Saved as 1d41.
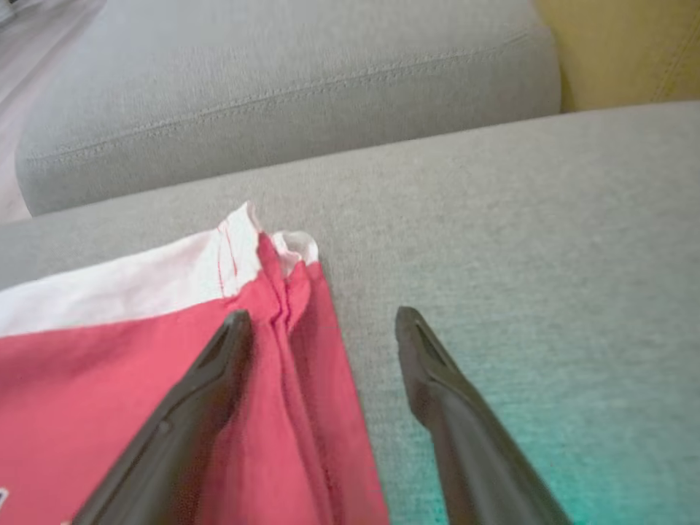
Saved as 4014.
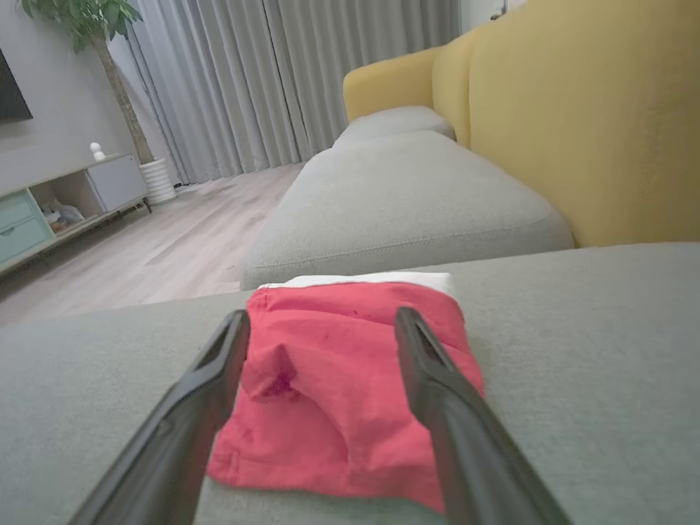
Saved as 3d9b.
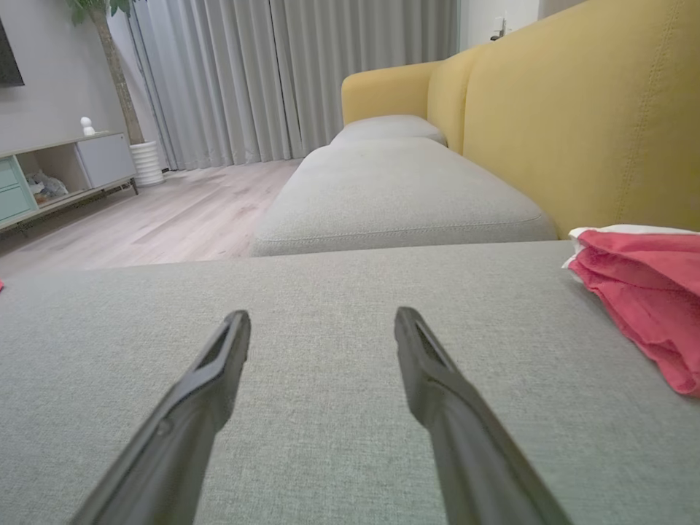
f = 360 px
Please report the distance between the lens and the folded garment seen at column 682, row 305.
24.9 cm
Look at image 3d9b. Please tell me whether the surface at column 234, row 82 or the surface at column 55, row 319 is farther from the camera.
the surface at column 234, row 82
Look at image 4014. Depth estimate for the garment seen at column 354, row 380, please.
18.6 cm
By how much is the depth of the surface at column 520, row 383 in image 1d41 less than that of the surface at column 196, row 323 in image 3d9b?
20.9 cm
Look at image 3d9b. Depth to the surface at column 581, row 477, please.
17.2 cm
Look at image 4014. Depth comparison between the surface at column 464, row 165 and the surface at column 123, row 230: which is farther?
the surface at column 123, row 230
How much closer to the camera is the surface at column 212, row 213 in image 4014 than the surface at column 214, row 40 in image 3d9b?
88.0 cm
